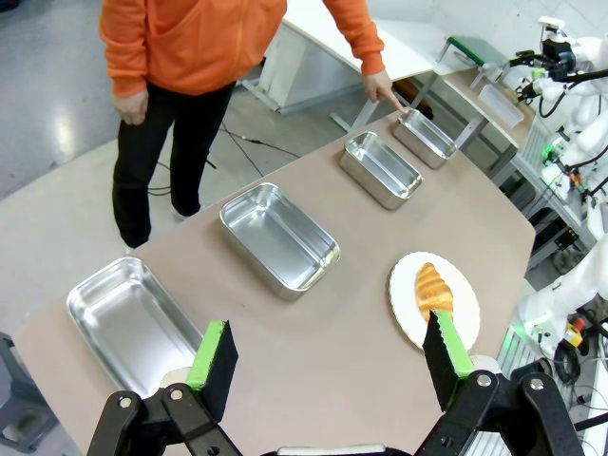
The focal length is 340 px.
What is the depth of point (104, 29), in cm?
51.3
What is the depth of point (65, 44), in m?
1.27
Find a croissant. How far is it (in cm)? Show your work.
Position in the image: (436, 290)
Edge pixels: (415, 294), (449, 286)
Apparent size = √((449 − 415)² + (294 − 286)²) = 35 px
Actual size ≈ 6.6 cm
Depth = focal length × actual size ÷ apparent size = 340 × 6.6 ÷ 35 = 64.1 cm
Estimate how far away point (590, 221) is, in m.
1.28
